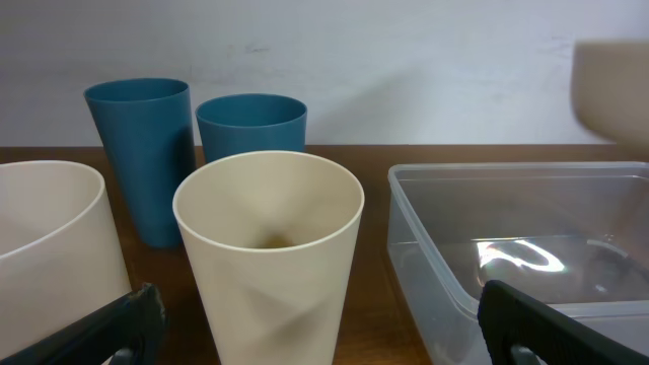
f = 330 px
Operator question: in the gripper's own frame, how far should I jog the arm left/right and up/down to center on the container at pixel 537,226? It's 25.4cm right and 14.7cm down in the gripper's frame.
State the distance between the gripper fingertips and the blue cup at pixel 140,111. 26.1cm, roughly.
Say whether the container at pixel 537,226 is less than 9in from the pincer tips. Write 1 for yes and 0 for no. 0
